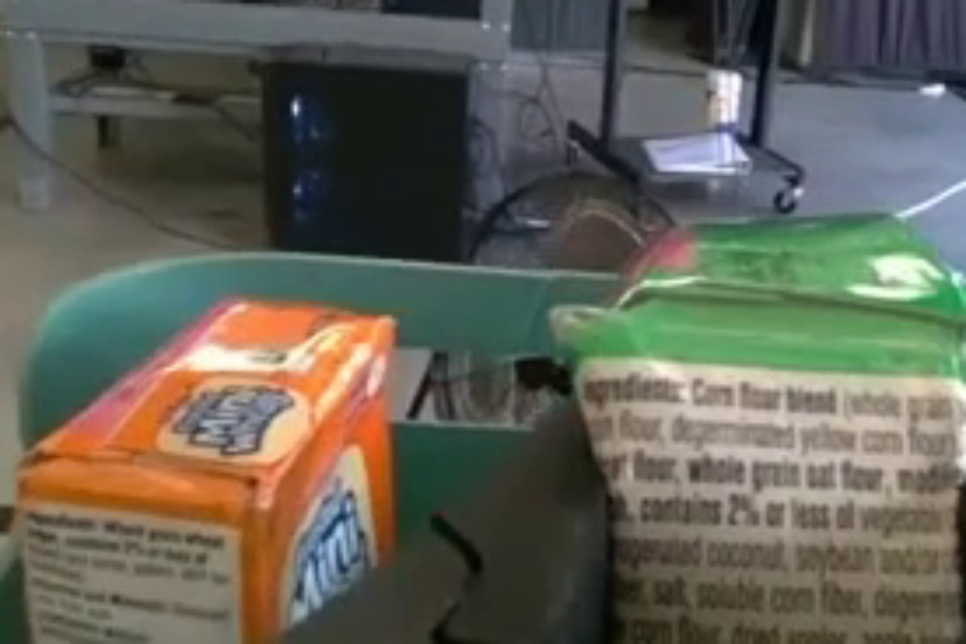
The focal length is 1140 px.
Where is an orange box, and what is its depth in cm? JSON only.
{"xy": [204, 519], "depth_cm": 17.6}
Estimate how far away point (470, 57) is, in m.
2.766
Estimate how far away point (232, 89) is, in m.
3.069
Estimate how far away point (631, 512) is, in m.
0.085
